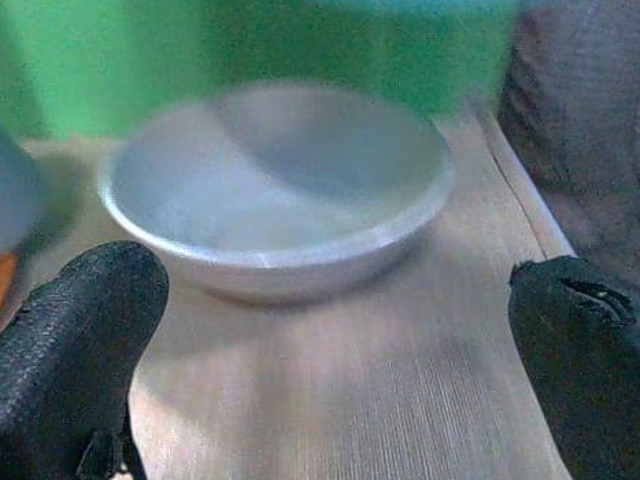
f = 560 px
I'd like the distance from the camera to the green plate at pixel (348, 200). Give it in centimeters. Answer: There isn't a green plate in this view.
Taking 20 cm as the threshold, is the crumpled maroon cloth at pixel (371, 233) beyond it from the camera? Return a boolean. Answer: This image doesn't seem to have a crumpled maroon cloth in it.
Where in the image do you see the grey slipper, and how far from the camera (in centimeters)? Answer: I can't tell, because I don't see any grey slipper.
